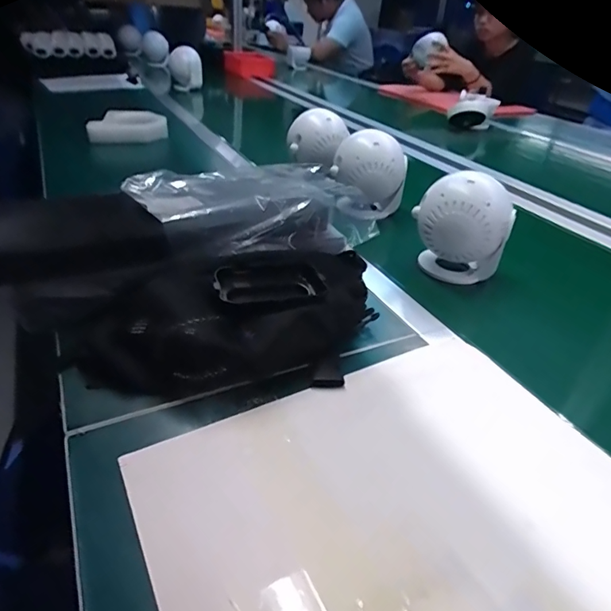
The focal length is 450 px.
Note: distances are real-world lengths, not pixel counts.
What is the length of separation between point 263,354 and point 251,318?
35mm

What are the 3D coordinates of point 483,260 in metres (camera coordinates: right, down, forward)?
(0.231, -0.058, 0.586)

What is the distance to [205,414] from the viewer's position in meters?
0.38

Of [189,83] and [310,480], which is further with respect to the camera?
[189,83]

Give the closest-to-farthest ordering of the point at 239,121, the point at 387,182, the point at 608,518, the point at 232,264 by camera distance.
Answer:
the point at 608,518, the point at 232,264, the point at 387,182, the point at 239,121

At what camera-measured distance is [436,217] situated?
0.55m

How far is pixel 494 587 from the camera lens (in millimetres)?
268

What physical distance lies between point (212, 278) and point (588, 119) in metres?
2.60

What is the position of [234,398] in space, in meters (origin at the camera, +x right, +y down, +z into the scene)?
(-0.063, 0.082, 0.398)

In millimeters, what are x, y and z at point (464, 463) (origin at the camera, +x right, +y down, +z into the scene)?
(125, 125, 357)

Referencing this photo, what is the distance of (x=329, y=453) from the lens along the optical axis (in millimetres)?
359

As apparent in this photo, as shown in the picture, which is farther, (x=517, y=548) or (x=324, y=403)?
(x=324, y=403)

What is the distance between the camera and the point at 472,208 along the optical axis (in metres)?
0.54

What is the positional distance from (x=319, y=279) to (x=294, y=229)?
79mm

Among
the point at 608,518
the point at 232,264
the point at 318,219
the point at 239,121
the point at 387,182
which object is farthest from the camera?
the point at 239,121

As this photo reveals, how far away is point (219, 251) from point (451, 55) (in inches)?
56.01

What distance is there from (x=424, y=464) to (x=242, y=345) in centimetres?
18.3

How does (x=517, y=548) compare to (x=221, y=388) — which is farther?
(x=221, y=388)

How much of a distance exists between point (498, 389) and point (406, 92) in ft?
5.26

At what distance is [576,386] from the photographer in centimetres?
87.9

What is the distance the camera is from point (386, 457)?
0.36 m

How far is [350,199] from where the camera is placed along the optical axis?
28.48 inches

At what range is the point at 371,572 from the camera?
0.937 ft
